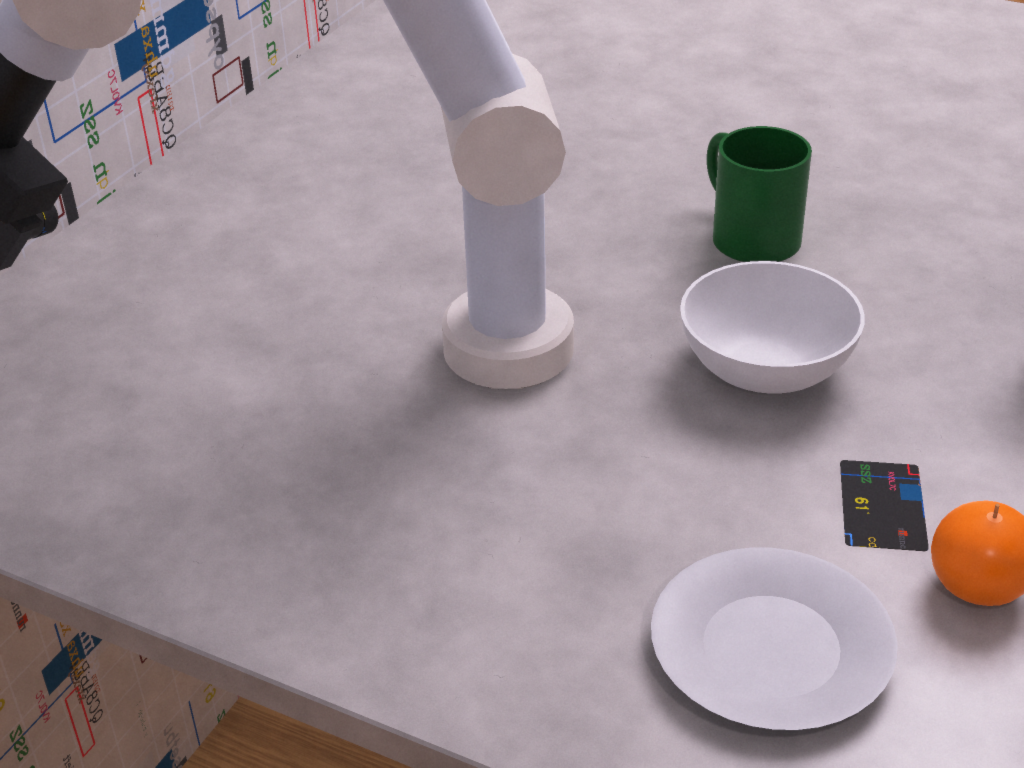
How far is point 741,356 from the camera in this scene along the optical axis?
1.148 meters

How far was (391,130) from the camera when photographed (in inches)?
57.20

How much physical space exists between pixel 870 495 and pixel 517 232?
30.6 cm

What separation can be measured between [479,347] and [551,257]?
0.608 feet

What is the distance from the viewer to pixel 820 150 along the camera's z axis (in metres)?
1.402

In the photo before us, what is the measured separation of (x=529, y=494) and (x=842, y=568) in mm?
217

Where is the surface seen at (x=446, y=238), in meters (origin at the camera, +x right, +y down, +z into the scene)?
(-0.057, -0.126, 1.297)

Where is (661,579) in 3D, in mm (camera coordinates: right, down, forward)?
(97, 126, 969)

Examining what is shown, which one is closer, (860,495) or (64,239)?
(860,495)

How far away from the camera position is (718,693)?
87.9 centimetres

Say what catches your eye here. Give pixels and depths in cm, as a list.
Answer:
- bowl (771, 325): 116.9 cm
- plate (774, 638): 92.1 cm

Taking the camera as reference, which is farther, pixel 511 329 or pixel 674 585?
pixel 511 329

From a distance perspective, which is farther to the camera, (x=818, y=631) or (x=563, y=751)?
(x=818, y=631)

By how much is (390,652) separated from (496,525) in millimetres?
129

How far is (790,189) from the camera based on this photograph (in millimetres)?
1215

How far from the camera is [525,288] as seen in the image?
1098 mm

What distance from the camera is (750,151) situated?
127.0cm

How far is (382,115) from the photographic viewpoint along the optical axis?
4.847ft
